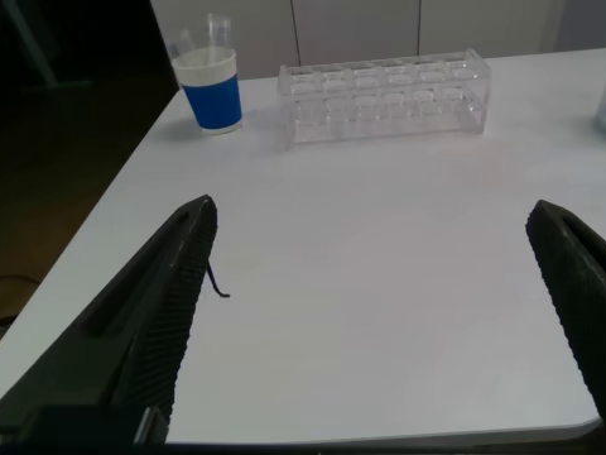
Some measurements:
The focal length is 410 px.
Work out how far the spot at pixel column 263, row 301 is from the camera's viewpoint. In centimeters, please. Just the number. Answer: 32.0
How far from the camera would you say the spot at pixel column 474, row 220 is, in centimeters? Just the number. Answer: 35.6
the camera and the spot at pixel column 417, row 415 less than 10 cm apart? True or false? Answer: false
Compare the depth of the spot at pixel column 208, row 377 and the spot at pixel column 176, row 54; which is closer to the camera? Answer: spot at pixel column 208, row 377
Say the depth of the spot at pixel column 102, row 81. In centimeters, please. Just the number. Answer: 298.1
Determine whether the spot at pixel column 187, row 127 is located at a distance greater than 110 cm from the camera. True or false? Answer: false
